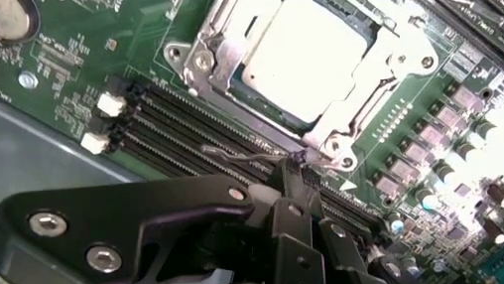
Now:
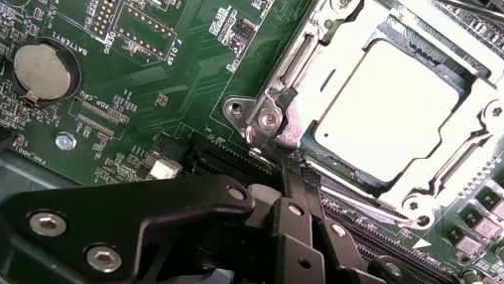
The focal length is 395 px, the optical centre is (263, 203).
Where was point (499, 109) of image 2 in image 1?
[403, 57]
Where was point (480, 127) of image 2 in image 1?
[391, 75]
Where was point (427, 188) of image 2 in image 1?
[347, 130]
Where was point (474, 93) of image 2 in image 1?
[380, 41]
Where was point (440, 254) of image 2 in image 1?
[365, 196]
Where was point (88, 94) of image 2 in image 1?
[47, 37]
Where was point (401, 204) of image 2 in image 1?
[323, 144]
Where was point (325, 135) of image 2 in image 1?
[252, 77]
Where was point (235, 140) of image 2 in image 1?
[176, 82]
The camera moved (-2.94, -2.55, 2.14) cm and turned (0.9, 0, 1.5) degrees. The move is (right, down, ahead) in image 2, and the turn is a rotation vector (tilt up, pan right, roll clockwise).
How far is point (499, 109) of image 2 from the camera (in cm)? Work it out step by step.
In image 1: (403, 57)
Lens distortion: small
With the camera's turn undone = (403, 57) rotated by (-0.9, 0, -1.5) degrees = (398, 60)
Parallax in x = 398 - 499 = -101 px
Pixels from centre = 398 - 263 = 135 px
Depth = (focal length · move right - pixels from centre · move ahead) / parallax = (395 · (-2.94) - 135 · 2.14) / (-101) = (-1161.3 - 288.9) / (-101) = -1450.2 / (-101) = 14.4 cm
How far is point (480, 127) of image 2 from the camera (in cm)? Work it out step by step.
In image 1: (391, 75)
Lens distortion: small
With the camera's turn undone = (391, 75) rotated by (-0.9, 0, -1.5) degrees = (387, 79)
Parallax in x = 387 - 480 = -93 px
Pixels from centre = 387 - 263 = 124 px
Depth = (focal length · move right - pixels from centre · move ahead) / parallax = (395 · (-2.94) - 124 · 2.14) / (-93) = (-1161.3 - 265.36) / (-93) = -1426.66 / (-93) = 15.3 cm
